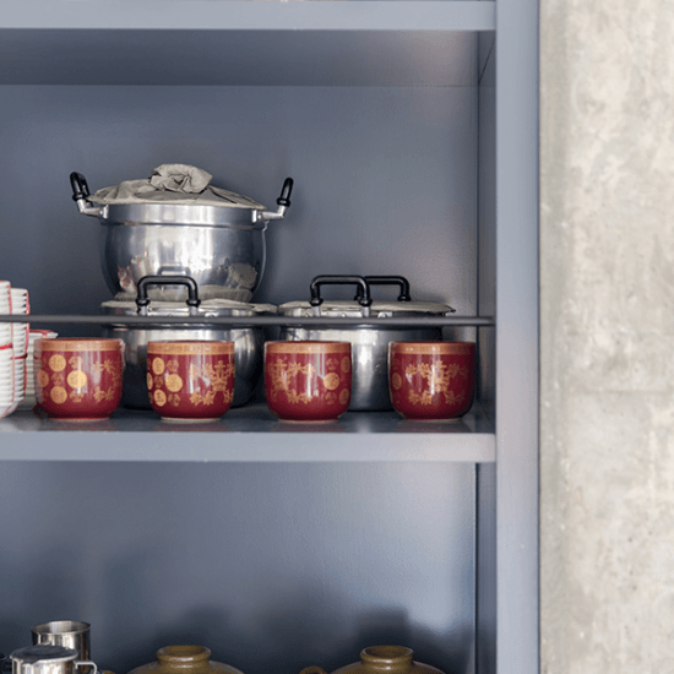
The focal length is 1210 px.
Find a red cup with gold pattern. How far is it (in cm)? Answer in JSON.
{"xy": [431, 379], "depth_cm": 121.8}
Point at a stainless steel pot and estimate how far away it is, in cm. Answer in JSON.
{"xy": [183, 242], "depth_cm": 130.1}
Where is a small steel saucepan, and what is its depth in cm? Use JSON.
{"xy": [364, 332], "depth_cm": 129.6}
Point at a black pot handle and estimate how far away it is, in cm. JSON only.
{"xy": [167, 282], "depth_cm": 125.3}
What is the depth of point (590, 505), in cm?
113.6
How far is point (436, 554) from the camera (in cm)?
147.1
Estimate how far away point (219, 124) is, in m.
1.479
